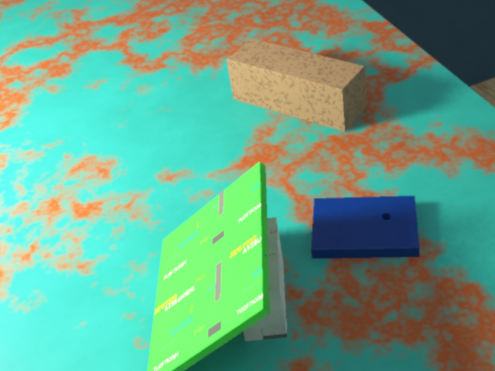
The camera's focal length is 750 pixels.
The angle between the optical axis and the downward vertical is 49 degrees.
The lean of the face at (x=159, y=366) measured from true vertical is 51 degrees.
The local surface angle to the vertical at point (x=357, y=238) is 90 degrees.
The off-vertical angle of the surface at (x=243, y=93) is 0 degrees.
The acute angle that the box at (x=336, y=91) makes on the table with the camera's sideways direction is 35 degrees.
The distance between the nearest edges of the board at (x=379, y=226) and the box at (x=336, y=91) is 12 centimeters.
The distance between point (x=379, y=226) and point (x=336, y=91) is 17 centimeters.
